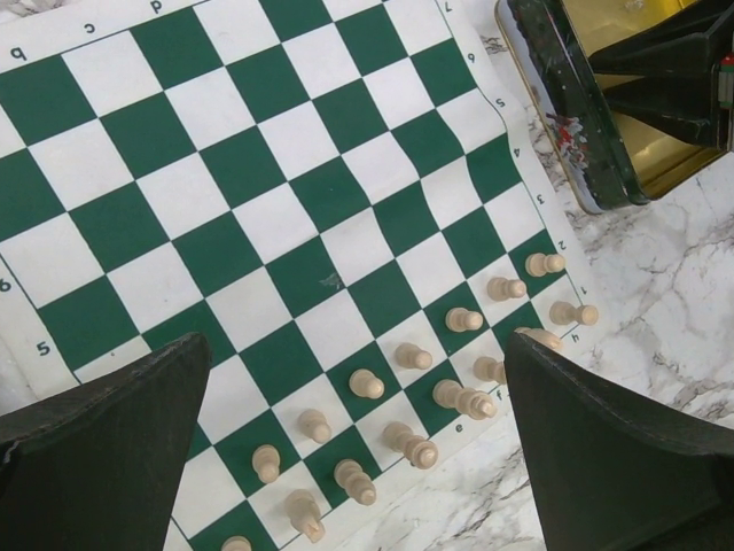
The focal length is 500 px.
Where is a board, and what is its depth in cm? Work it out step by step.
Location: (241, 171)
Edge pixels: (21, 366), (484, 51)
Size in pixels = √((484 − 21)² + (366 − 51)²) = 560 px
True size ≈ 33.4 cm
Distance = focal length × true size / size in pixels = 500 × 33.4 / 560 = 29.8 cm
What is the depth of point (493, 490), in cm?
33.5
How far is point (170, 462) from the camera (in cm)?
12.0
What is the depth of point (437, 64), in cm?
32.7
